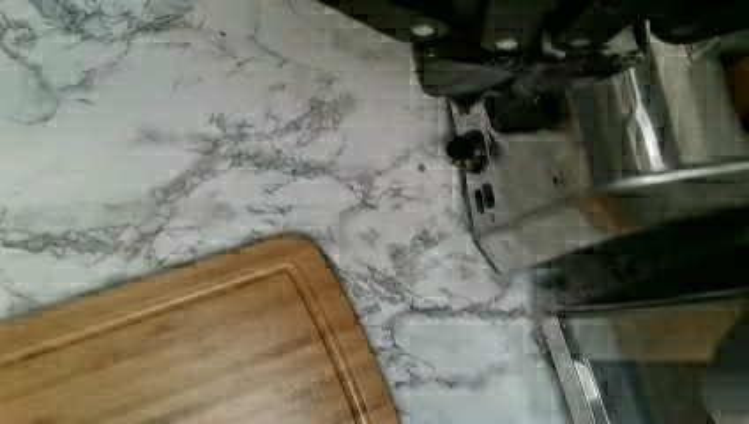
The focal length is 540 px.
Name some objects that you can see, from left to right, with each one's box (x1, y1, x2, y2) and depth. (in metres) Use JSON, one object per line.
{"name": "wooden cutting board", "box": [0, 238, 397, 424], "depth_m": 0.343}
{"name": "stainless steel toaster", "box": [452, 32, 749, 270], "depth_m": 0.231}

